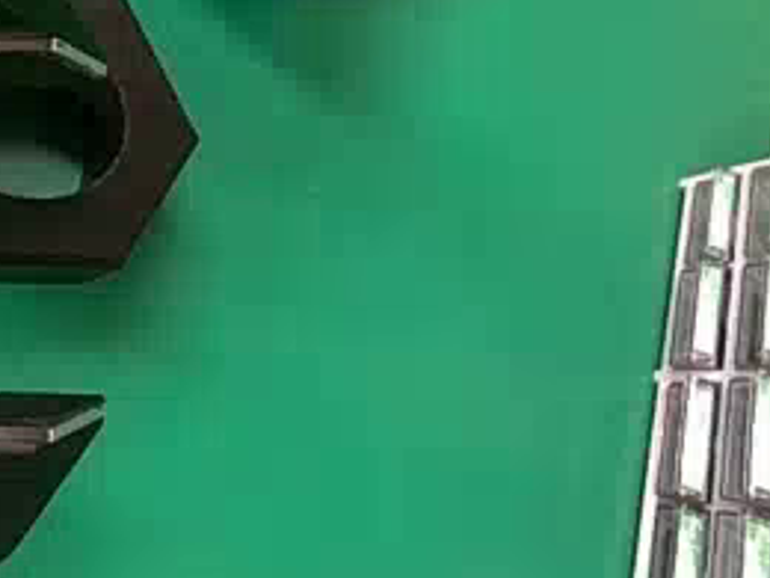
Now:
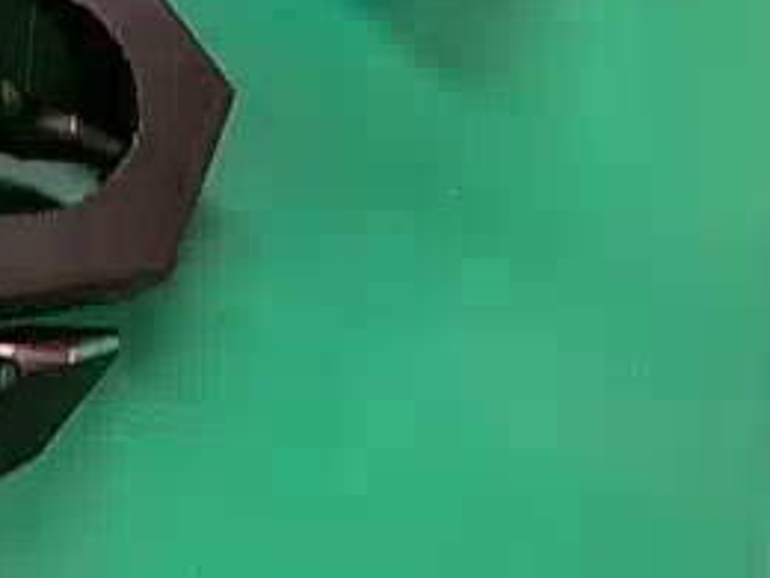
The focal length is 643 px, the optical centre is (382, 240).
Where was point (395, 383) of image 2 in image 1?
[253, 352]
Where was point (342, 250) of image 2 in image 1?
[203, 236]
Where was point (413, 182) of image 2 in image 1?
[273, 176]
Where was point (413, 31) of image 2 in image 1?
[276, 42]
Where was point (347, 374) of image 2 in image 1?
[208, 344]
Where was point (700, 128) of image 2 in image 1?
[558, 128]
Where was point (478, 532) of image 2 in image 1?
[331, 480]
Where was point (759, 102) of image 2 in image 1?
[618, 103]
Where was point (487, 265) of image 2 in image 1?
[344, 249]
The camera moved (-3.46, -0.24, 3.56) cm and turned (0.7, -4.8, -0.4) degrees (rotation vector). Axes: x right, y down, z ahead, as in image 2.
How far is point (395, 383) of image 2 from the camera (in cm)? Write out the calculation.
In image 1: (253, 352)
Lens distortion: small
Corrected for the turn = (253, 352) rotated by (-0.7, 4.8, 0.4) degrees = (307, 358)
Disparity in x = 307 - 395 = -88 px
Pixels from centre = 307 - 382 = -75 px
Depth = (focal length · move right - pixels from centre · move ahead) / disparity = (643 · (-3.46) - (-75) · 3.56) / (-88) = (-2224.78 - (-267)) / (-88) = -1957.78 / (-88) = 22.2 cm
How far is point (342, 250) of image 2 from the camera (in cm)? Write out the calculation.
In image 1: (203, 236)
Lens distortion: small
Corrected for the turn = (203, 236) rotated by (-0.7, 4.8, 0.4) degrees = (260, 243)
Disparity in x = 260 - 342 = -82 px
Pixels from centre = 260 - 382 = -122 px
Depth = (focal length · move right - pixels from centre · move ahead) / disparity = (643 · (-3.46) - (-122) · 3.56) / (-82) = (-2224.78 - (-434.32)) / (-82) = -1790.46 / (-82) = 21.8 cm
